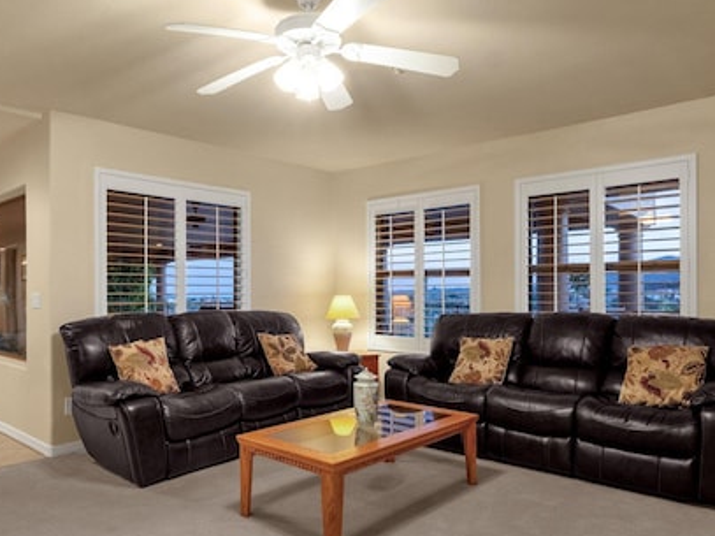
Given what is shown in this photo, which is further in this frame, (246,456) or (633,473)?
(633,473)

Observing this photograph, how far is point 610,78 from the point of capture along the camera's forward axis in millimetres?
3879

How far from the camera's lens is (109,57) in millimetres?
3106

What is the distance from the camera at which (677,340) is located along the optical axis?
406cm

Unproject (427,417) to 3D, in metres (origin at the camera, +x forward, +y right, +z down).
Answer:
(3.60, 0.43, 0.95)

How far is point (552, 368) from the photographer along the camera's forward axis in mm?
4479

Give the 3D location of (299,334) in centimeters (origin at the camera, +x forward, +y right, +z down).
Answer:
(515, -56, 63)

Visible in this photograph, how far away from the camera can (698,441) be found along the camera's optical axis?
3.31m

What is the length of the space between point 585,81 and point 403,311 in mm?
2760

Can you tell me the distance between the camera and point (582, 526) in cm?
297

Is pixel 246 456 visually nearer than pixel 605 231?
Yes

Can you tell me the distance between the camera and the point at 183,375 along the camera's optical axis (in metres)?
4.13

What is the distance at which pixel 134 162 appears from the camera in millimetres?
4473

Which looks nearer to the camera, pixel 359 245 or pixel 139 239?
pixel 139 239

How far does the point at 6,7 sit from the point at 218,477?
2.87 meters

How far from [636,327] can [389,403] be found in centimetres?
183

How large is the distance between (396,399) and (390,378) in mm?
183

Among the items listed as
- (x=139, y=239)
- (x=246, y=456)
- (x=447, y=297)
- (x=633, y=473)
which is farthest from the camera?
(x=447, y=297)

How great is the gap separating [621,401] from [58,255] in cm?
401

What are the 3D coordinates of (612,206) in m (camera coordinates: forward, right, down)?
(4.79, 1.99, -0.48)

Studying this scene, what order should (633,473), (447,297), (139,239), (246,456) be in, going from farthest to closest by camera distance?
1. (447,297)
2. (139,239)
3. (633,473)
4. (246,456)

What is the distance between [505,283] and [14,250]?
4577mm

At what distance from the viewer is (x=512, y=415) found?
389 cm
